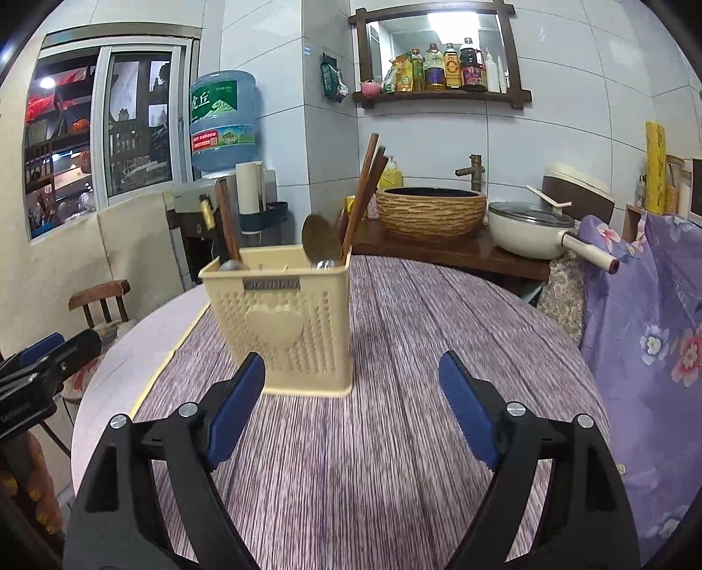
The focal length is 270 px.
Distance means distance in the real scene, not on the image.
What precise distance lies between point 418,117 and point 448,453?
46.42 inches

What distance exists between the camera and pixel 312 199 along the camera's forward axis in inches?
36.89

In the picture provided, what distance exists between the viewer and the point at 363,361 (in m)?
0.34

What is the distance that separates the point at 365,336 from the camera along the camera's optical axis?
1.260ft

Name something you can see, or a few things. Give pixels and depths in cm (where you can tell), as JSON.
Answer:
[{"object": "woven basin", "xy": [430, 211], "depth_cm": 72.1}, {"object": "metal spoon", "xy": [320, 241], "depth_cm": 24.0}, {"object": "floral purple cloth", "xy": [650, 316]}, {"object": "purple striped cloth", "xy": [373, 439], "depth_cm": 22.9}, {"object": "white pan", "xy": [535, 233], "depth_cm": 56.1}, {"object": "cream perforated utensil holder", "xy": [281, 327], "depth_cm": 24.1}]

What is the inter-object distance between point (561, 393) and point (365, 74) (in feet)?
4.34

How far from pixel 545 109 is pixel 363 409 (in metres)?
1.21

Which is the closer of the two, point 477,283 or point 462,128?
point 477,283

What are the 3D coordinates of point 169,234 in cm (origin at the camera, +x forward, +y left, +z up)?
(89.5, 73.5, 19.5)

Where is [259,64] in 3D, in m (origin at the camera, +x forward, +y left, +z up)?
(0.767, 0.369, 0.874)

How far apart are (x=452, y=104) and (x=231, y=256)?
42.95 inches

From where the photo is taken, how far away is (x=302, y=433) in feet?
0.78

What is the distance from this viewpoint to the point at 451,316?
1.379 ft

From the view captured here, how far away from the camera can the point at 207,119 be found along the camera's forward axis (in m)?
0.69

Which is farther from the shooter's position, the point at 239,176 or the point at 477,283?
the point at 239,176

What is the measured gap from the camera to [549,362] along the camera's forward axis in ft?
0.95

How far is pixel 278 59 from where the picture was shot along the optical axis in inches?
28.73

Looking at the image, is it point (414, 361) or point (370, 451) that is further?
point (414, 361)
